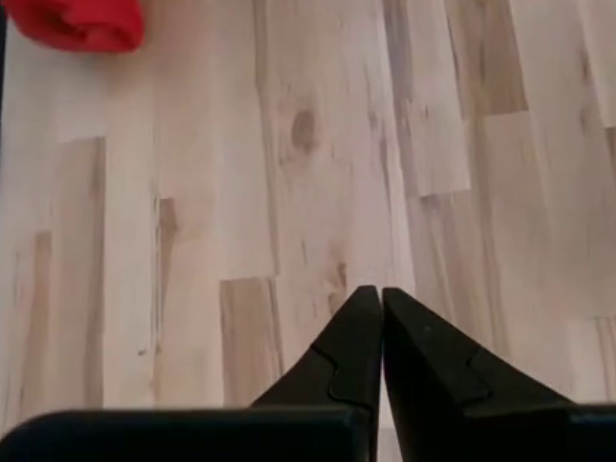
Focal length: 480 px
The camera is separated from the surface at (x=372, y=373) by 0.066 metres.
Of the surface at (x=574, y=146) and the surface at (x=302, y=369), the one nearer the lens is the surface at (x=302, y=369).
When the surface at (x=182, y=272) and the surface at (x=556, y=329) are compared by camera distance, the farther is the surface at (x=182, y=272).
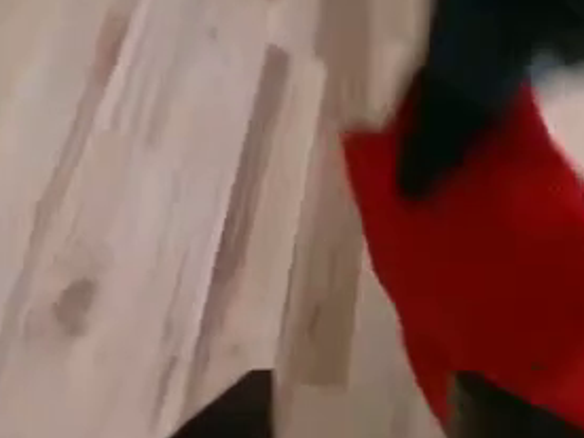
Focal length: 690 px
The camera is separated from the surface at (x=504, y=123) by 0.203 metres.
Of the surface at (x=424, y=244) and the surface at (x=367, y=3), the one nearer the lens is the surface at (x=424, y=244).
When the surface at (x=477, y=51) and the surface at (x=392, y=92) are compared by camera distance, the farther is the surface at (x=392, y=92).
